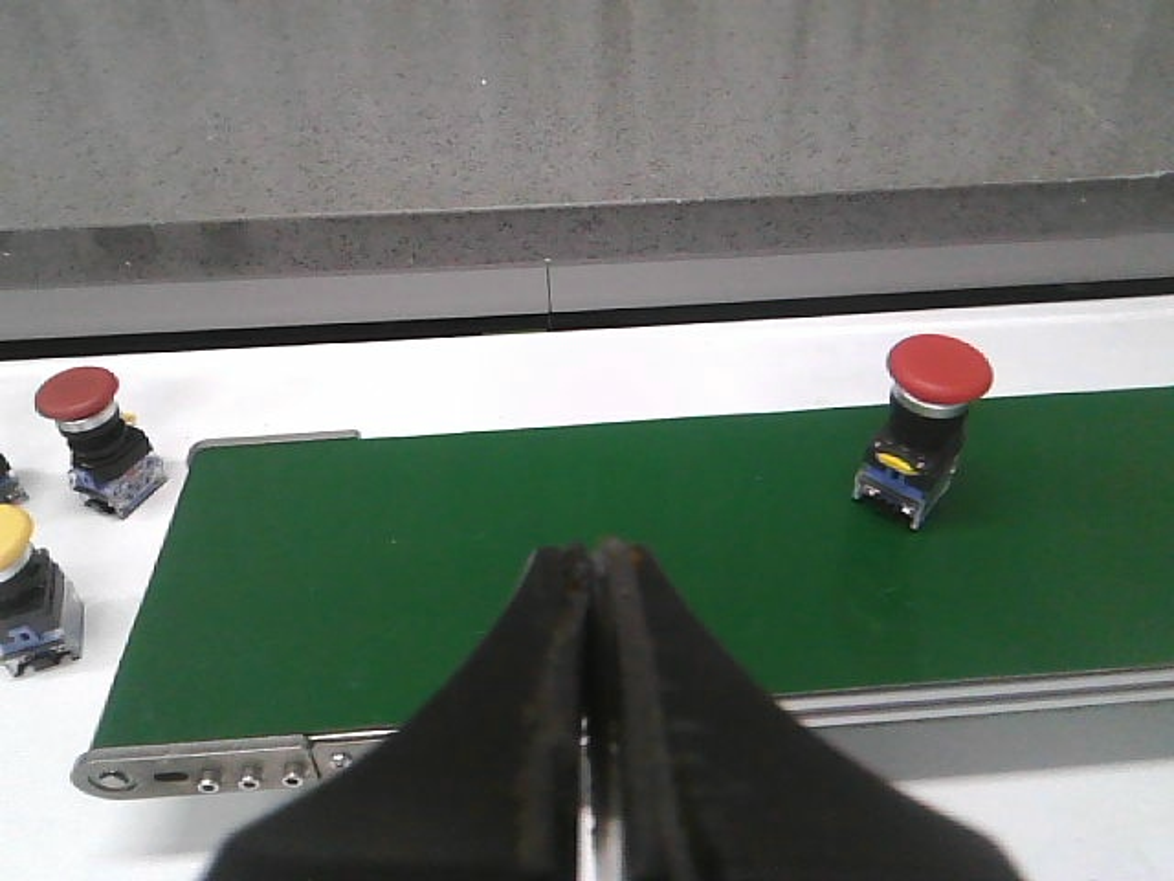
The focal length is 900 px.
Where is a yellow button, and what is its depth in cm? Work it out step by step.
Position in the image: (13, 518)
Endpoints: (16, 507), (16, 560)
Apparent size = 560 - 507 = 53 px
True size ≈ 2.4 cm
Depth = focal length · true size / apparent size = 900 · 2.4 / 53 = 40.8 cm
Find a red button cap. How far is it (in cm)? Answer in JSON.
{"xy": [940, 368], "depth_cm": 35.5}
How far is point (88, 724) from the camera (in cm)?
39.2
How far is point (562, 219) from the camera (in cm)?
54.4
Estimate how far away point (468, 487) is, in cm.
40.4
